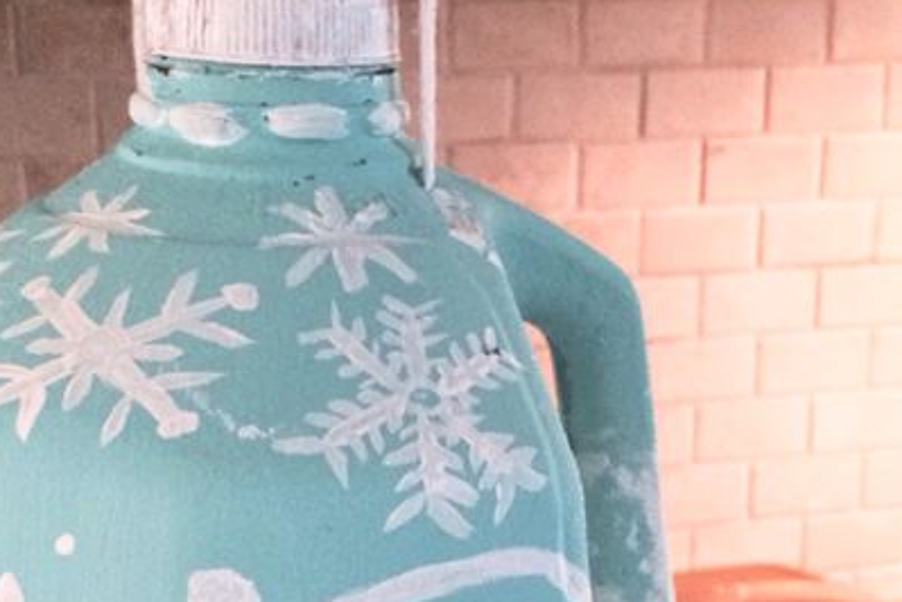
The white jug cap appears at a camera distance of 50.4 cm.
